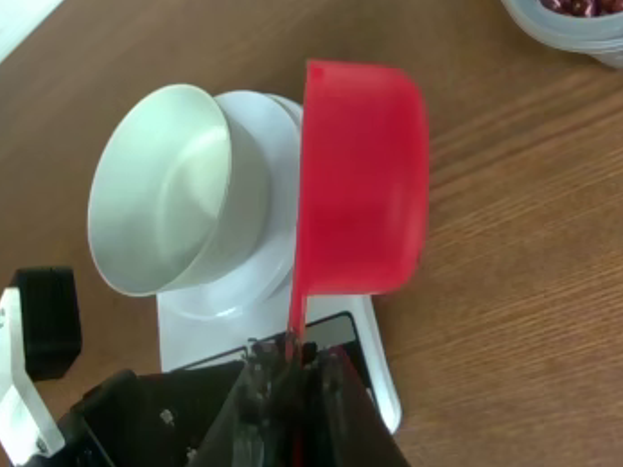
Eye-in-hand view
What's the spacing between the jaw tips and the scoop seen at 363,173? 0.034 metres.
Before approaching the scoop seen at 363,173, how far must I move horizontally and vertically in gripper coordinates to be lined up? 0.009 metres right, then 0.028 metres up.
